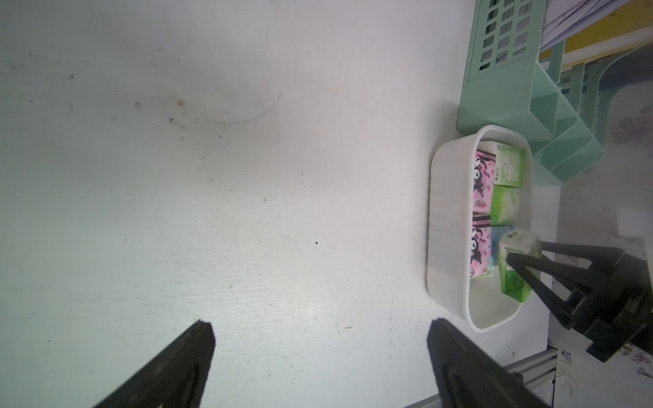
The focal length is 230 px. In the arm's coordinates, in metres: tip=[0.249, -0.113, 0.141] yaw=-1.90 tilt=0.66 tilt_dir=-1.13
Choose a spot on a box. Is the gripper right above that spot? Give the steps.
Box: pixel (444, 218)
Spot straight below the gripper: (251, 256)
Error right in the image ≈ 0.243 m
Error up in the image ≈ 0.023 m
Image right, in the arm's axes = (cos(yaw), sin(yaw)) = (cos(-1.90), sin(-1.90)) = (-0.323, -0.946)
Image up, in the arm's axes = (-sin(yaw), cos(yaw)) = (0.946, -0.323)
Move = error right * image right + error up * image up = 0.243 * (-0.323, -0.946) + 0.023 * (0.946, -0.323) = (-0.057, -0.237) m
Goal = tip + move = (0.249, -0.113) + (-0.057, -0.237) = (0.192, -0.350) m
Length of the move = sqrt((-0.057)^2 + (-0.237)^2) = 0.244 m
Lined up (within 0.02 m)? 0.244 >= 0.02, so no
